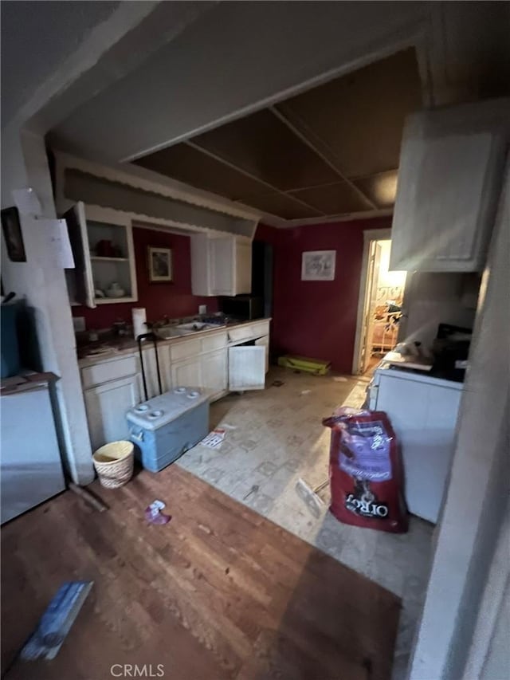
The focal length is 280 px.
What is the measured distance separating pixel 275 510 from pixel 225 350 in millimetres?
1754

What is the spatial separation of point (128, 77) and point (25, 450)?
1.93m

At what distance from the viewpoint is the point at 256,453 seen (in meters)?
2.23

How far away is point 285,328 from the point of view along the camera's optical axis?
4.54 m

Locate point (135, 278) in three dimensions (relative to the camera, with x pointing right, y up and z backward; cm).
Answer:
(-101, 52, -236)

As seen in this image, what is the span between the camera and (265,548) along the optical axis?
1470mm

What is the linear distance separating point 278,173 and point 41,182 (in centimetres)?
150

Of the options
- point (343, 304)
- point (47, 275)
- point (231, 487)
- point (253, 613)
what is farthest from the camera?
point (343, 304)

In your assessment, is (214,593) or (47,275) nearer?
(214,593)

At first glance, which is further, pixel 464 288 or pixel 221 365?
pixel 221 365

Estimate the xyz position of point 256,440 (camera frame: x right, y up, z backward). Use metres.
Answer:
(0.01, -0.87, -2.40)

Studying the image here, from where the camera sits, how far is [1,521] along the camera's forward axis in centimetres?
158

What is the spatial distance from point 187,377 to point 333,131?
217 cm

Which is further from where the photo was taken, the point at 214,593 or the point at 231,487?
the point at 231,487

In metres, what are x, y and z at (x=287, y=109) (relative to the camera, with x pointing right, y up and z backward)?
(0.15, 1.08, -1.31)

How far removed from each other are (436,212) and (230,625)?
205cm

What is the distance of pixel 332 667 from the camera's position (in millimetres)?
1034

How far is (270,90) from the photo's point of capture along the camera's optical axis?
3.80 ft

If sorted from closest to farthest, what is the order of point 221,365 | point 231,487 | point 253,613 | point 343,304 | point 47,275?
1. point 253,613
2. point 47,275
3. point 231,487
4. point 221,365
5. point 343,304

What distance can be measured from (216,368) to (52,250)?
6.04 ft

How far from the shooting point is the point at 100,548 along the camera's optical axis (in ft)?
4.78

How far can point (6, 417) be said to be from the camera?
4.95 feet

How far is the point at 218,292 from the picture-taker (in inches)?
129
